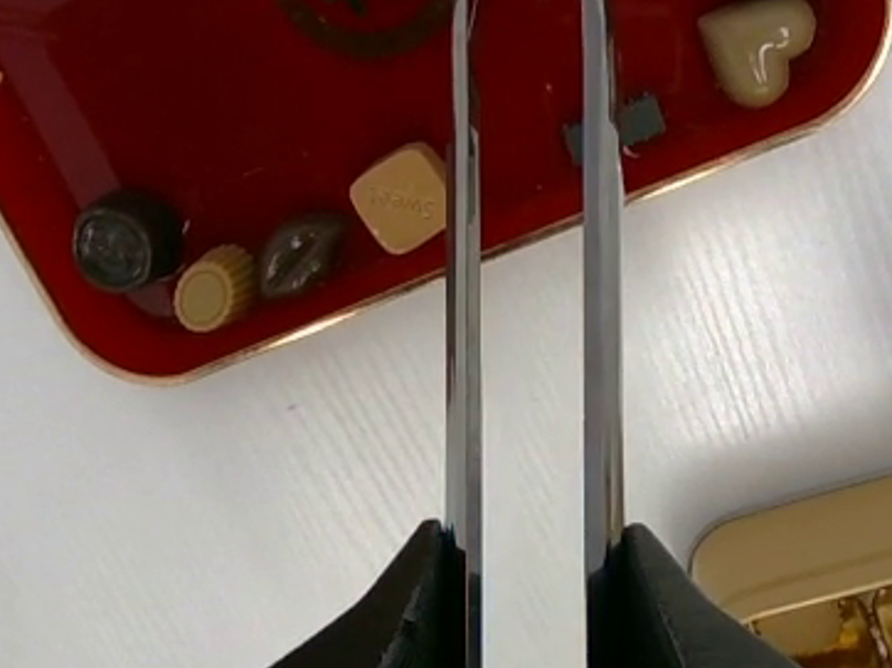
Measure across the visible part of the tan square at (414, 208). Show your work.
True span ≈ 2.3 cm
Opposite edges: (383, 161), (432, 235)
Apparent span = √((432 − 383)² + (235 − 161)²) = 89 px
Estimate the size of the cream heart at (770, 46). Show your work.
True span ≈ 2.7 cm
Opposite edges: (712, 67), (815, 32)
Apparent span = √((815 − 712)² + (67 − 32)²) = 109 px
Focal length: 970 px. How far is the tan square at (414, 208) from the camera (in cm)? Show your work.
Depth = focal length × true span / apparent span = 970 × 2.3 / 89 = 25.1 cm
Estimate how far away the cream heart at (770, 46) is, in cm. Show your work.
Depth = focal length × true span / apparent span = 970 × 2.7 / 109 = 24.0 cm
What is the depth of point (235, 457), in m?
0.31
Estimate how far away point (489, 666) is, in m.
0.33
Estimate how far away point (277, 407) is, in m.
0.30
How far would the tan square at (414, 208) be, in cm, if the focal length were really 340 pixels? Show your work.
Depth = focal length × true span / apparent span = 340 × 2.3 / 89 = 8.8 cm
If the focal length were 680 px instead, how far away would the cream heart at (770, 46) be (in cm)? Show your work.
Depth = focal length × true span / apparent span = 680 × 2.7 / 109 = 16.8 cm
